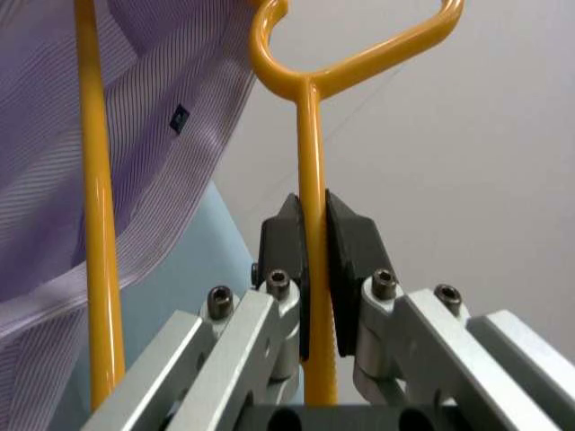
**I'm checking: point (244, 153) further than 50 cm from the camera?
[1] No
[2] Yes**
2

**How much distance separates the camera from point (471, 294)?
[1] 65.0 cm
[2] 42.5 cm**
1

**What's the depth to point (541, 301)?
[1] 33.5 cm
[2] 62.7 cm**
2

**Find the depth of point (315, 154).
[1] 6.4 cm
[2] 4.5 cm
[3] 9.1 cm
[4] 12.9 cm**
4

**What is the depth value of point (242, 171)?
[1] 73.6 cm
[2] 109.1 cm**
1

**Point (454, 103) is how far from the camera?
[1] 70.9 cm
[2] 38.0 cm
[3] 132.3 cm
[4] 20.4 cm**
1

**So is point (566, 215) further from the camera than 39 cm, would you say?
[1] Yes
[2] No**
1

